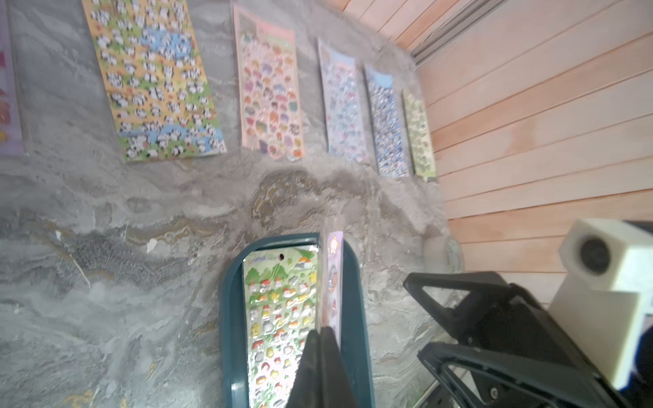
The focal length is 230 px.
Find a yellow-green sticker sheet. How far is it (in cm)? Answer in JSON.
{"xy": [413, 105], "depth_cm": 56.0}
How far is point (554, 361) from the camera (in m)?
0.137
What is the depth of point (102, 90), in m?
0.213
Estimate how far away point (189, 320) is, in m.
0.227
